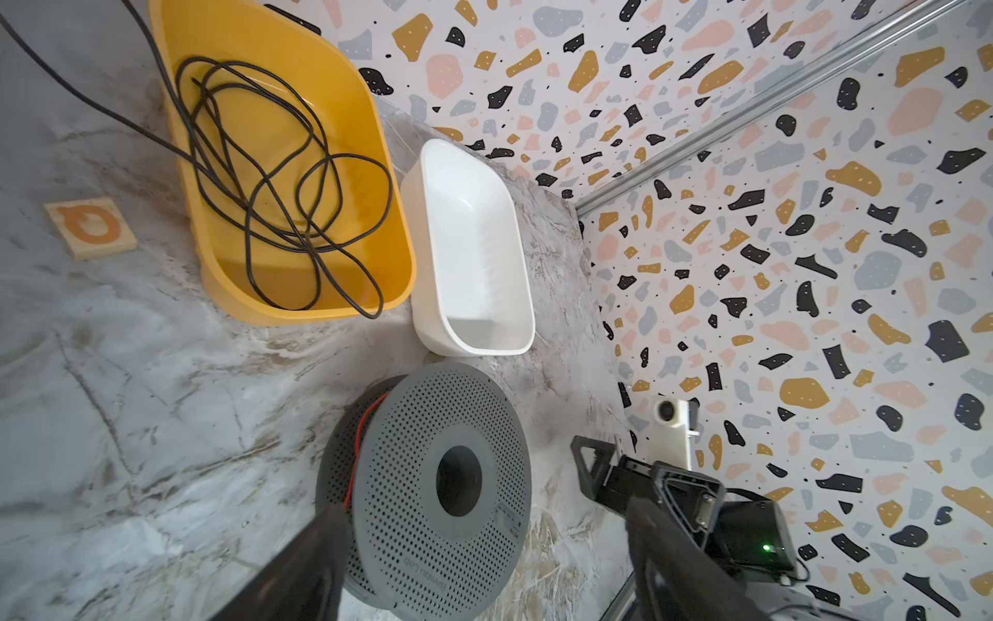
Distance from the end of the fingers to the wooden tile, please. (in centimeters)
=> approx. 29.5 cm
